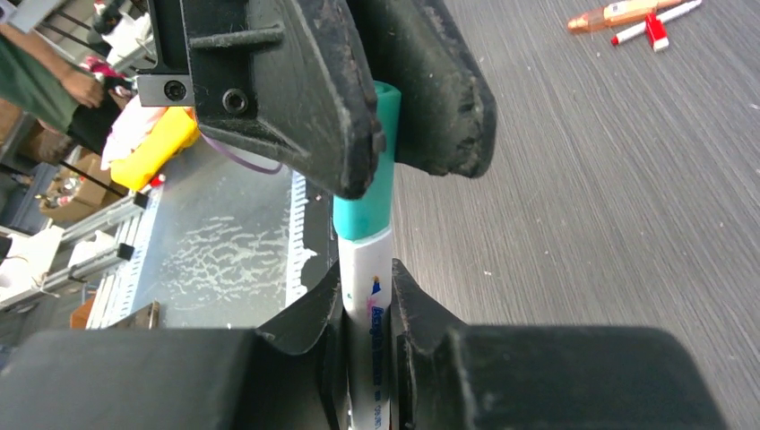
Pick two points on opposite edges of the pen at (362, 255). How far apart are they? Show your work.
True size ≈ 1.2 cm
Edge pixels: (339, 255), (391, 257)
Size in pixels = √((391 − 339)² + (257 − 255)²) = 52 px
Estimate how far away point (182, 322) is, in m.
0.567
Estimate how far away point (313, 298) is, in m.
0.101
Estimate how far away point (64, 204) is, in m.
2.480
